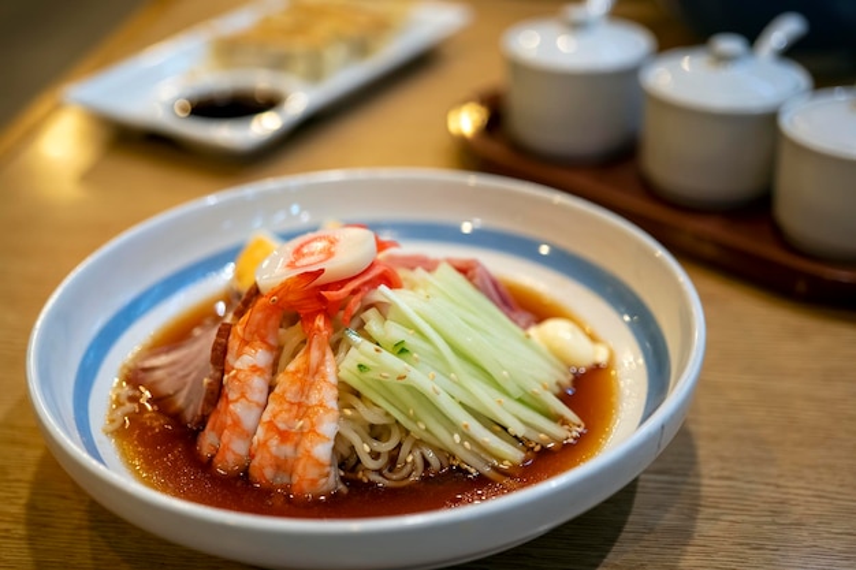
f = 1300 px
the condiment container at pixel x=718, y=115 width across: 0.072 m
proximity winner the ceramic jar lid at pixel x=725, y=77 vs the shrimp at pixel x=250, y=373: the shrimp
the ceramic jar lid at pixel x=725, y=77 length: 0.079 m
the shrimp at pixel x=250, y=373 width across: 0.016 m
true length of the condiment container at pixel x=718, y=115: 0.103 m
